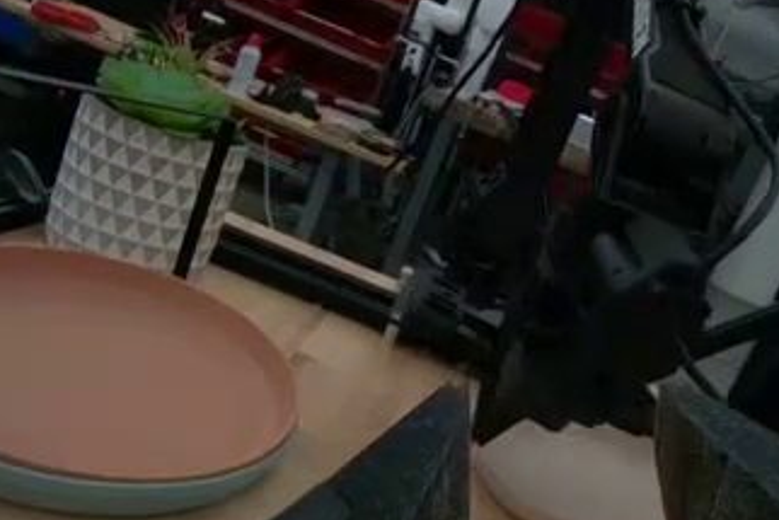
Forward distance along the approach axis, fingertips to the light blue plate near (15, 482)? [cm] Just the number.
14.5
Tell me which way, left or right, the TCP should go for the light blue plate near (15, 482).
left
